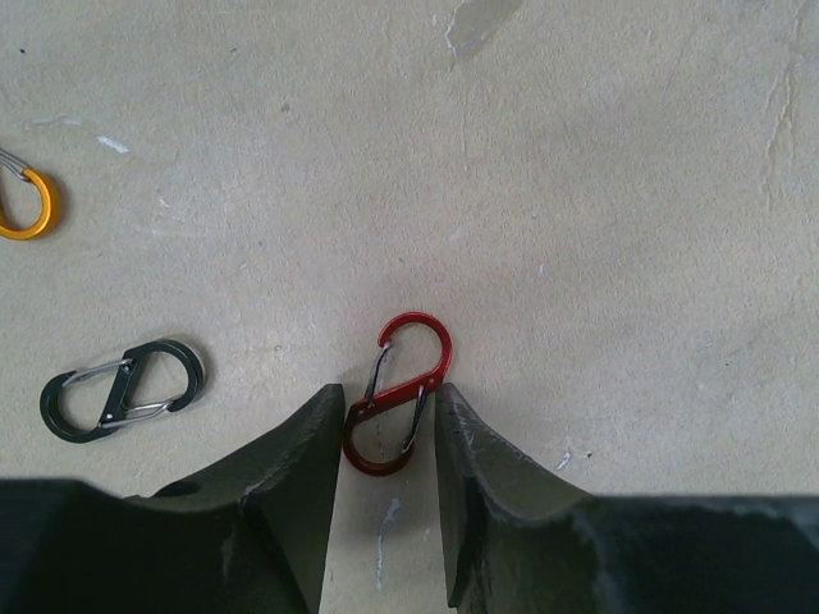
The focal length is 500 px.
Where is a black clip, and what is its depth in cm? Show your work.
Pixel: (123, 390)
Opposite edges: (42, 419), (201, 363)
Size in the image = sqrt((201 - 42)**2 + (419 - 363)**2) = 169 px
Actual size ~ 5.2 cm
Depth = focal length * actual size / size in the image = 500 * 5.2 / 169 = 15.4 cm
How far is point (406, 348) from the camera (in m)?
0.15
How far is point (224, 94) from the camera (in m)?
0.15
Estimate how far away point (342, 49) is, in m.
0.15
